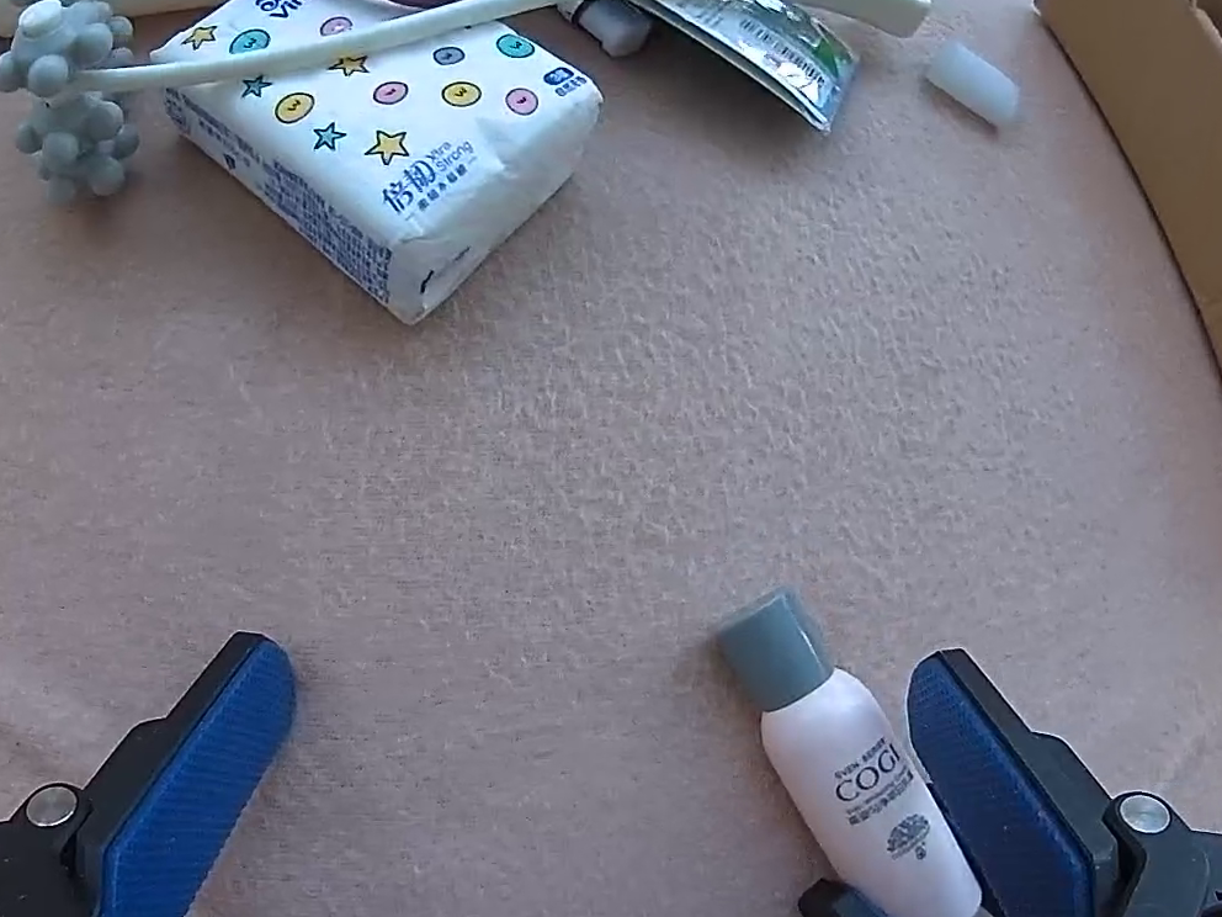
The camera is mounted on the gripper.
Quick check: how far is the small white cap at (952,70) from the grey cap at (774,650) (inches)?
7.1
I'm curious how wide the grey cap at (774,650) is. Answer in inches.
0.6
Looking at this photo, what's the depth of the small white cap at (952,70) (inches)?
7.6
